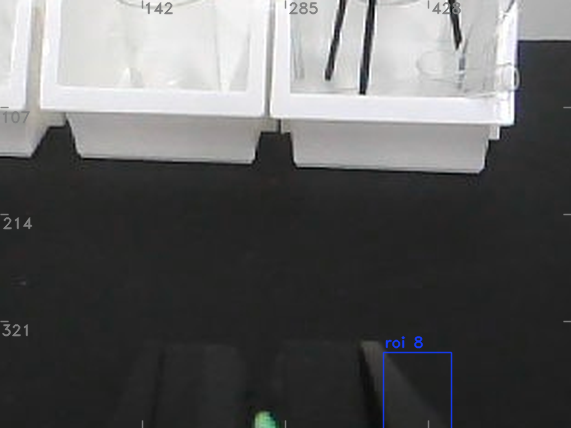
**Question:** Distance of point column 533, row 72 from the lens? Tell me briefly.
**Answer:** About 28.7 inches.

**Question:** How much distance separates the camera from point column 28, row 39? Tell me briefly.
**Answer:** 23.5 inches.

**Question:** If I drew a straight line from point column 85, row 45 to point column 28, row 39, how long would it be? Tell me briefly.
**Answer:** approx 1.5 inches

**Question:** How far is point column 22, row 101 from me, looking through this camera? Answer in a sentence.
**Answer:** That's 23.4 inches.

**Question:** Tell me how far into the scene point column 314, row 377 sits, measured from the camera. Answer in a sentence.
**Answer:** I'd say 4.2 inches.

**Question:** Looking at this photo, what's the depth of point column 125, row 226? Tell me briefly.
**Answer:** Looks like 22.7 inches.

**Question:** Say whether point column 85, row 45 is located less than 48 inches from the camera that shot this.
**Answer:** yes

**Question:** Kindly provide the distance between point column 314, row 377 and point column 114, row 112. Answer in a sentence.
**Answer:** I get 20.0 inches.

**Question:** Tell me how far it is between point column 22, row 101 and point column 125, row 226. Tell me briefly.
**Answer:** About 4.4 inches, straight-line.

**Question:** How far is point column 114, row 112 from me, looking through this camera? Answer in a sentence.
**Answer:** Its depth is about 23.3 inches.

